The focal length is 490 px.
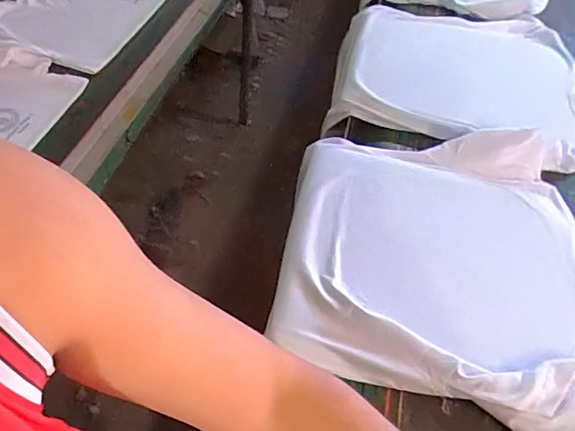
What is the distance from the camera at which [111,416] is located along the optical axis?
60.0cm

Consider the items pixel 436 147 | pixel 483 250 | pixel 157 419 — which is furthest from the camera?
pixel 436 147

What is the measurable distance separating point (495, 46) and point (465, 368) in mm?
832

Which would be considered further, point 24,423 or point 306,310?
point 306,310

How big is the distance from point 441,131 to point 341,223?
319 mm

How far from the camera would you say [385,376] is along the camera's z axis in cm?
62.2

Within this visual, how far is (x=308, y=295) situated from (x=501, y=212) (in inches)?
14.34

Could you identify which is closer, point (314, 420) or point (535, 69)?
point (314, 420)

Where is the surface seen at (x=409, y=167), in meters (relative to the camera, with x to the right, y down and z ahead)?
(0.207, -0.081, 0.875)

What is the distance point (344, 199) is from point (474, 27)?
2.177ft

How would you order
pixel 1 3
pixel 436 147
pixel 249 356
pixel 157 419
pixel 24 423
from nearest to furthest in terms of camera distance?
pixel 24 423 < pixel 249 356 < pixel 157 419 < pixel 436 147 < pixel 1 3

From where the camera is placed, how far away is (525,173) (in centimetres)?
90.0

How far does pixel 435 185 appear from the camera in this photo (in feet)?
2.749

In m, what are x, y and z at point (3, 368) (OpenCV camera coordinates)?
(-0.125, 0.068, 0.200)

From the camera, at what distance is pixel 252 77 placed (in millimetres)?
2369

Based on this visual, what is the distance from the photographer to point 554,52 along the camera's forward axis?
3.962ft

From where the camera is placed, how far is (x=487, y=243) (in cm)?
76.5

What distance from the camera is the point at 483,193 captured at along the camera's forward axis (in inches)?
32.64

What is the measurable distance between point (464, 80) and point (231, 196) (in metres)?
1.119

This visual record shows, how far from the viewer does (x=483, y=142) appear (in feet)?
3.016

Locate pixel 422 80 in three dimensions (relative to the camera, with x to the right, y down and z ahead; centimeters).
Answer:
(30.1, -30.4, 116.5)

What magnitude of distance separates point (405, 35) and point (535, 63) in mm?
288
